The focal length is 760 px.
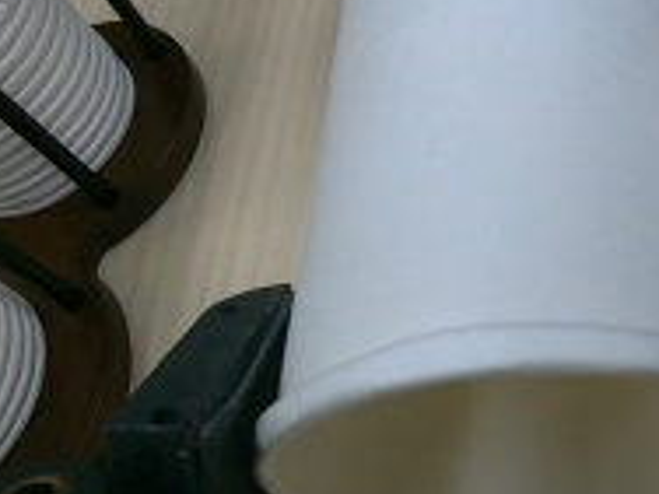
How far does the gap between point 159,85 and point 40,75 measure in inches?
1.86

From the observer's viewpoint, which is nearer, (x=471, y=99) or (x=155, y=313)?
(x=471, y=99)

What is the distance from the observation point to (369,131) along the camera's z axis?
0.247ft

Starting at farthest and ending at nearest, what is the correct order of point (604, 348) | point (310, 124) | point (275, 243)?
point (310, 124) → point (275, 243) → point (604, 348)

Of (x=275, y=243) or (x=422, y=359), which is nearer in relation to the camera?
(x=422, y=359)

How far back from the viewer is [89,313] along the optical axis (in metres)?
0.249

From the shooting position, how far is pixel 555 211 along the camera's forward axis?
60 millimetres

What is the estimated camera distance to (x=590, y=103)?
0.066m

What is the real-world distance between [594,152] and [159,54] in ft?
0.836

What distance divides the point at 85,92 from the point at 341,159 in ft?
0.680

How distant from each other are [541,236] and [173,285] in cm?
20.7

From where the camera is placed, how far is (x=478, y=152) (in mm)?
65

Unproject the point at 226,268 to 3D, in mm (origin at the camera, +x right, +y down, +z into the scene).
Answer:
(-31, 7, 251)

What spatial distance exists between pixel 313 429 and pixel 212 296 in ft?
0.595

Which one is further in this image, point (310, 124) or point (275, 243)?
point (310, 124)

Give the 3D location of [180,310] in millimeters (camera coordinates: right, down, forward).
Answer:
(-45, 20, 249)

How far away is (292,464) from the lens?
0.246ft

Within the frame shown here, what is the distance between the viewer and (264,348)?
0.267ft

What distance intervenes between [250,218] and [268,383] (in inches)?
7.04

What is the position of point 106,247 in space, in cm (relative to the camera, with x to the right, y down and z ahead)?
(-7.3, 0.0, 27.1)

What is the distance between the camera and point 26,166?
26.3 cm

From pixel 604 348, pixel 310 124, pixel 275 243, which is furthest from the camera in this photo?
pixel 310 124

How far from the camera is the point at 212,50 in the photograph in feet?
1.013
